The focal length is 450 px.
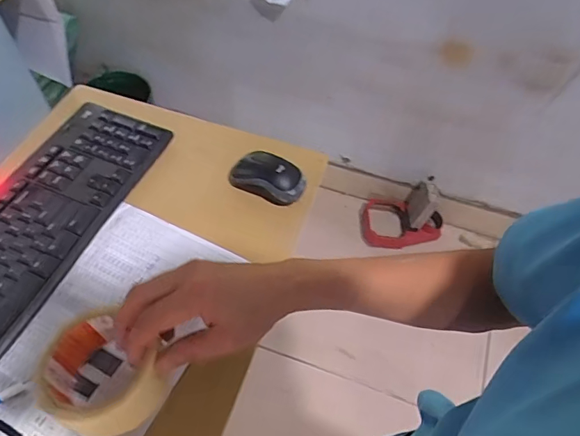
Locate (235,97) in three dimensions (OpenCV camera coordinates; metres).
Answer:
(-0.213, -0.467, 1.745)

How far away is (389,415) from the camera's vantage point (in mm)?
1491

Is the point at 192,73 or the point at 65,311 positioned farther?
the point at 192,73

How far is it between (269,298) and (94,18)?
1624mm

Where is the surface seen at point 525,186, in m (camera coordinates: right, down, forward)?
(0.849, -0.114, 1.615)

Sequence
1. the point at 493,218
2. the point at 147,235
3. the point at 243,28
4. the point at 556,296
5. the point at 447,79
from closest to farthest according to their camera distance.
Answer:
1. the point at 556,296
2. the point at 147,235
3. the point at 447,79
4. the point at 243,28
5. the point at 493,218

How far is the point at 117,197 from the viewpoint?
1.751 ft

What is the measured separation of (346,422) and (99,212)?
1.259 meters

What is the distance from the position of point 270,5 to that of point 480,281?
3.844 feet

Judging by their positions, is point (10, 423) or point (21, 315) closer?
point (10, 423)

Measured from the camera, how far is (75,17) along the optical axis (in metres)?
1.683

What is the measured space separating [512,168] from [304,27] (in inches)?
33.92

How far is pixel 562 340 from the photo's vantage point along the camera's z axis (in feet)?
0.954

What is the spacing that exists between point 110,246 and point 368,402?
1240 millimetres

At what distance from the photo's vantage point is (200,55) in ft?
5.219

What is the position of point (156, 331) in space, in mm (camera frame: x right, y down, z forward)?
(-105, 89, 353)

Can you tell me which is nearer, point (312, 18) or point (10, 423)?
point (10, 423)

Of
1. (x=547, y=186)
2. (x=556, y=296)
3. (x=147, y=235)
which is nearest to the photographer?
(x=556, y=296)

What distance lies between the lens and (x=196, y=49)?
157.3 cm

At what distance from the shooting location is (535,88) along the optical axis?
1.303 metres

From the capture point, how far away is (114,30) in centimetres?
159.4

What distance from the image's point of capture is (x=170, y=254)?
0.509 meters

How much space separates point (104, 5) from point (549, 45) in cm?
137.8
